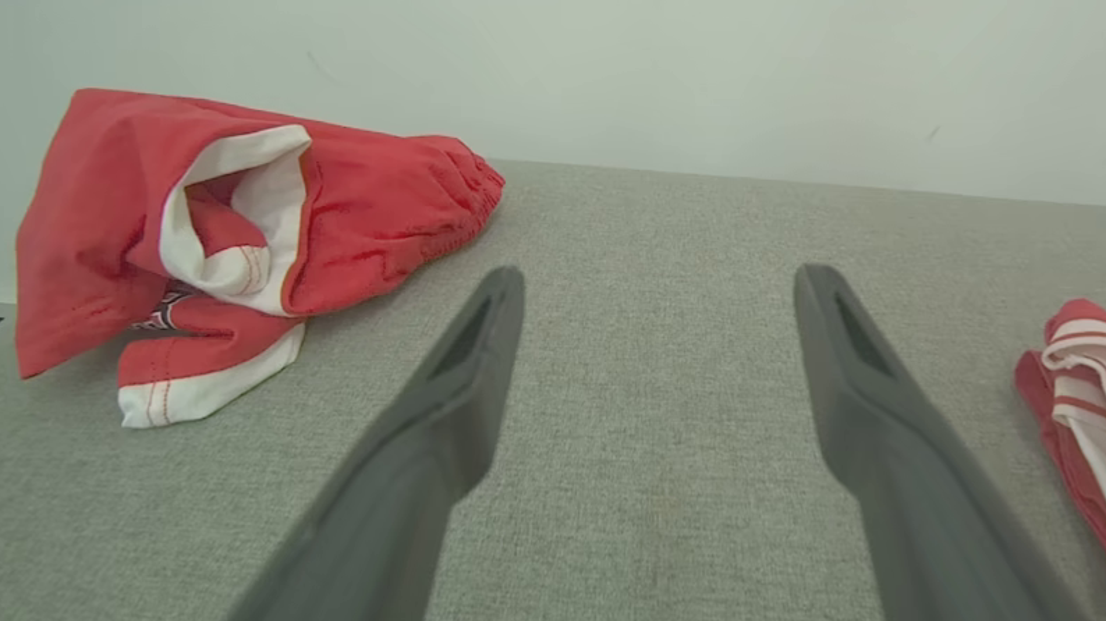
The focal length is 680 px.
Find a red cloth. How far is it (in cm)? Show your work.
Position in the image: (276, 213)
Edge pixels: (245, 361), (269, 113)
Span in pixels = √((269 - 245)² + (361 - 113)²) = 249 px
Real span ≈ 10.2 cm
Depth = focal length · real span / span in pixels = 680 · 10.2 / 249 = 27.9 cm
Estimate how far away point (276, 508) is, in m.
0.226
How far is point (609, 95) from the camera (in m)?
0.634
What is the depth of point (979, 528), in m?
0.066
